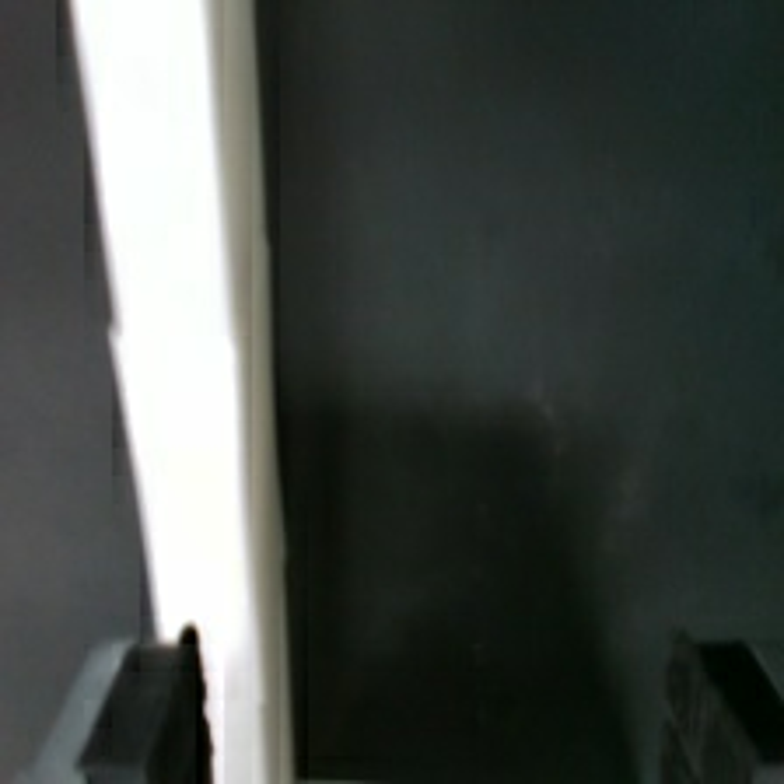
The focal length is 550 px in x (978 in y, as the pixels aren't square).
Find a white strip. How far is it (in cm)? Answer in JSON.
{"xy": [169, 85], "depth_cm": 9.1}
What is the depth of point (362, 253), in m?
0.13
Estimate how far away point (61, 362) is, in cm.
13.5
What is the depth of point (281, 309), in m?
0.13
